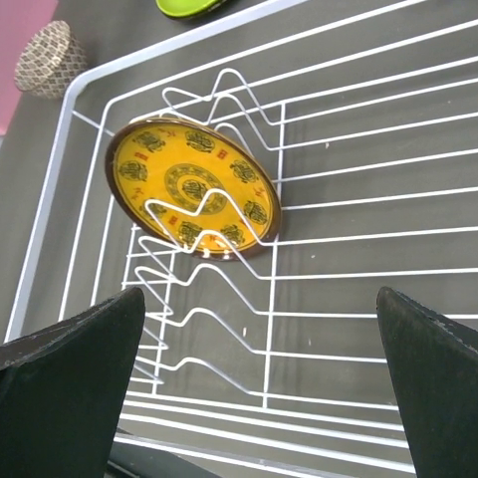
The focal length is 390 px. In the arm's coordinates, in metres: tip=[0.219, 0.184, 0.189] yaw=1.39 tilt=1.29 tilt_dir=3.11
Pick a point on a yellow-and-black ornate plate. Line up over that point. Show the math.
Yellow-and-black ornate plate: pixel (168, 159)
Going straight down, the gripper lands at: (367, 346)
Gap right in the image ≈ -0.121 m
Gap up in the image ≈ 0.140 m
Image right, in the arm's axes = (cos(yaw), sin(yaw)) = (cos(1.39), sin(1.39)) = (0.180, 0.984)
Image up, in the arm's axes = (-sin(yaw), cos(yaw)) = (-0.984, 0.180)
Move = gap right · image right + gap up · image up = -0.121 · (0.180, 0.984) + 0.140 · (-0.984, 0.180) = (-0.160, -0.094) m
New position = tip + move = (0.219, 0.184) + (-0.160, -0.094) = (0.059, 0.090) m
Distance to move = √((-0.160)² + (-0.094)²) = 0.186 m
Lined up to begin with (within 0.02 m)? 0.186 ≥ 0.02, so no
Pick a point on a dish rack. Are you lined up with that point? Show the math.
Dish rack: pixel (410, 153)
Going straight down, the gripper lands at: (367, 346)
Gap right in the image ≈ 0.052 m
Gap up in the image ≈ 0.151 m
Image right, in the arm's axes = (cos(yaw), sin(yaw)) = (cos(1.39), sin(1.39)) = (0.180, 0.984)
Image up, in the arm's axes = (-sin(yaw), cos(yaw)) = (-0.984, 0.180)
Move = gap right · image right + gap up · image up = 0.052 · (0.180, 0.984) + 0.151 · (-0.984, 0.180) = (-0.139, 0.078) m
New position = tip + move = (0.219, 0.184) + (-0.139, 0.078) = (0.080, 0.262) m
Distance to move = √((-0.139)² + 0.078²) = 0.159 m
Lined up (within 0.02 m)? 0.159 ≥ 0.02, so no
